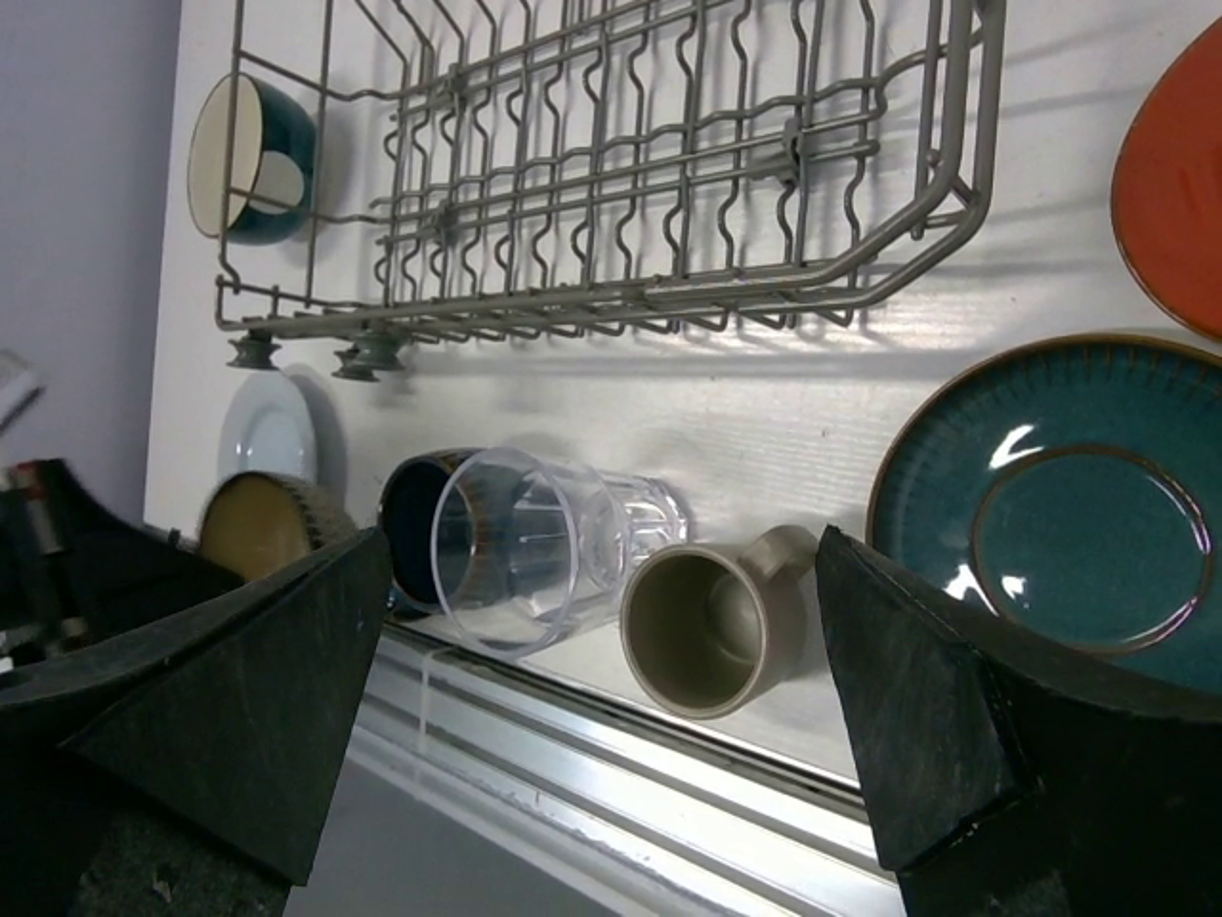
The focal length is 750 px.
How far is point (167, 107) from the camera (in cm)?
75.5
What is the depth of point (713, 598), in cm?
33.0
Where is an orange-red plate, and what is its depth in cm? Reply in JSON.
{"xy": [1169, 167], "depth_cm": 22.8}
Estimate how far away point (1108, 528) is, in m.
0.244
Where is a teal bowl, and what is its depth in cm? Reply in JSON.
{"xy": [1051, 488], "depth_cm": 25.5}
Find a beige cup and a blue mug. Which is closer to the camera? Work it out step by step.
Beige cup: at (715, 616), depth ≈ 32.9 cm
Blue mug: at (273, 128), depth ≈ 49.3 cm
Compare the depths: 32.9 < 49.3
Closer to the camera: beige cup
